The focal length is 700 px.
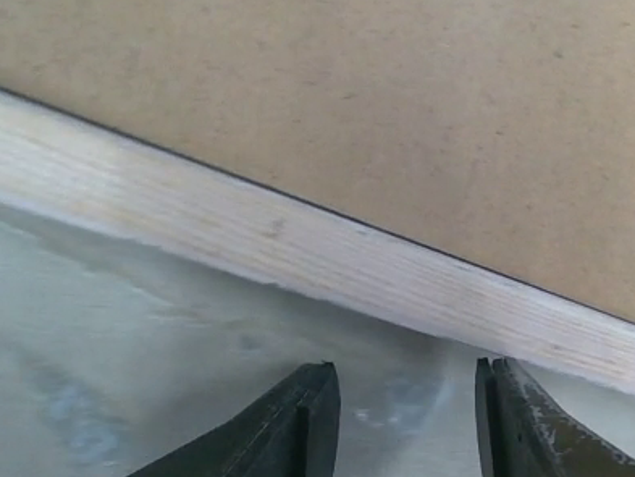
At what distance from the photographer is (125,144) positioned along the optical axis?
11.8cm

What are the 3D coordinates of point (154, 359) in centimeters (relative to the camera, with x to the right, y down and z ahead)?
(-3.1, 2.4, 14.3)

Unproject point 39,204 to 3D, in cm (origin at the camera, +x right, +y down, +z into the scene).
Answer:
(-4.1, -0.5, 11.5)

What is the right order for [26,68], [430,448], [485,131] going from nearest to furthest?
1. [26,68]
2. [485,131]
3. [430,448]

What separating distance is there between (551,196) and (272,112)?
6.3cm

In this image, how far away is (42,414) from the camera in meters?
0.140

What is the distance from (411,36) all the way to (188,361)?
7.8cm

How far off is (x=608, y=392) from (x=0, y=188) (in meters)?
0.146

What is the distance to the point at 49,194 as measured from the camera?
0.115m

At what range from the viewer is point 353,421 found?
0.157 metres

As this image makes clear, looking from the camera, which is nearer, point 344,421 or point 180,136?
point 180,136

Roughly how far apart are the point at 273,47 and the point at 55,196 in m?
0.044

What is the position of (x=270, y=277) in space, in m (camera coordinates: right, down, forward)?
(-0.008, 0.007, 0.126)

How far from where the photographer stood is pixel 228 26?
0.125 m

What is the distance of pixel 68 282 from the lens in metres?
0.136

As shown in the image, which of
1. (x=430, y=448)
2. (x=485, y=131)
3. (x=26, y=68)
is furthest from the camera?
(x=430, y=448)

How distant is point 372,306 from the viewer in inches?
5.22

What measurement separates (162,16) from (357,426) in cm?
9.3

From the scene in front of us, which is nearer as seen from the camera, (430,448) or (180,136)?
(180,136)

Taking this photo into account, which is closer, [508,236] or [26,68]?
[26,68]

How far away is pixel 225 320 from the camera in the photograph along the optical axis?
0.477ft

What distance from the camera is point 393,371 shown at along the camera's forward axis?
15.7 cm
